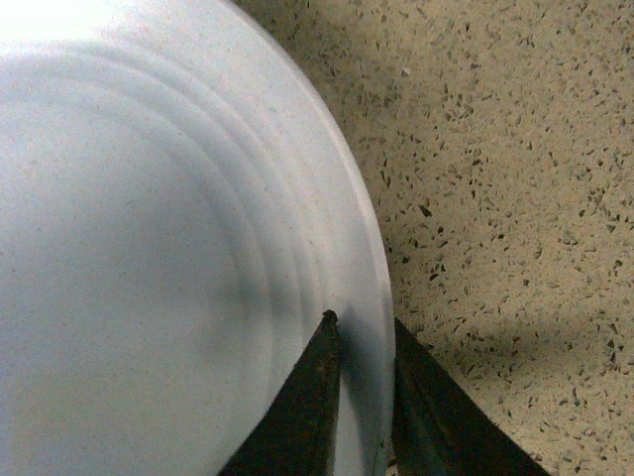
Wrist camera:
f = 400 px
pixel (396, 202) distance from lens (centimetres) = 11.6
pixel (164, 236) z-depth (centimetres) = 11.2
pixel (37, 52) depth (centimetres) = 11.4
